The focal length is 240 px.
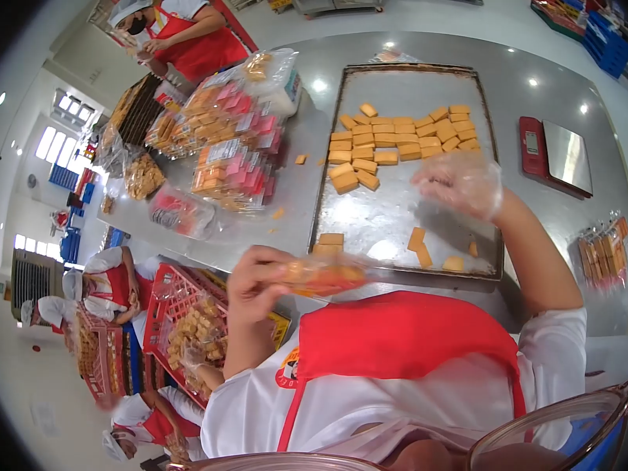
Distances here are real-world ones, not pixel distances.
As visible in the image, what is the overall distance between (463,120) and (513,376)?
1.371 feet

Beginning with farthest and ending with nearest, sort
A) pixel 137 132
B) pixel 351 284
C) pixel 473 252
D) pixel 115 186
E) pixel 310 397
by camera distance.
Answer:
pixel 115 186 > pixel 137 132 > pixel 473 252 > pixel 351 284 > pixel 310 397

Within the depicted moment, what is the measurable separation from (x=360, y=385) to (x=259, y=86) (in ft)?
1.794

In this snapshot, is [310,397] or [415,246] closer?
[310,397]

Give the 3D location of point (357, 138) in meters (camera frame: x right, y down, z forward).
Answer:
(0.078, -0.176, 0.407)

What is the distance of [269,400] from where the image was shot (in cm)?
20.3

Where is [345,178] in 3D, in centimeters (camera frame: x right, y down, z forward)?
(5.2, -9.6, 39.7)

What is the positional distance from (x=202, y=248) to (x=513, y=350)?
685 mm

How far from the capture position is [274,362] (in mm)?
265

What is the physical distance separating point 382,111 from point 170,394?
1707 mm

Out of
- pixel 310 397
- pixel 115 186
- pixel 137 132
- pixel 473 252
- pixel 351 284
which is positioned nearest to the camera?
pixel 310 397

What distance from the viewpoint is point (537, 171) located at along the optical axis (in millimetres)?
296

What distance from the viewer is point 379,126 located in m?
0.397

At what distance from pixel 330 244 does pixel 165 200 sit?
0.379 metres

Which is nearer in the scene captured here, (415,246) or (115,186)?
(415,246)

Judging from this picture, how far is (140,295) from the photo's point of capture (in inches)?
49.59

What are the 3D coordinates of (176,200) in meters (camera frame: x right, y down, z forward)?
(-0.312, -0.080, 0.477)

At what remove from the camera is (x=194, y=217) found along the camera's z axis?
0.556 meters

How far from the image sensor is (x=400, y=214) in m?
0.372

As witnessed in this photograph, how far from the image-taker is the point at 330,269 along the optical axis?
252mm

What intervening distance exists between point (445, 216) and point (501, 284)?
0.160 m

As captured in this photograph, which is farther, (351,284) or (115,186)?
(115,186)

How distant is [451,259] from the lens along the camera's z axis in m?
0.321
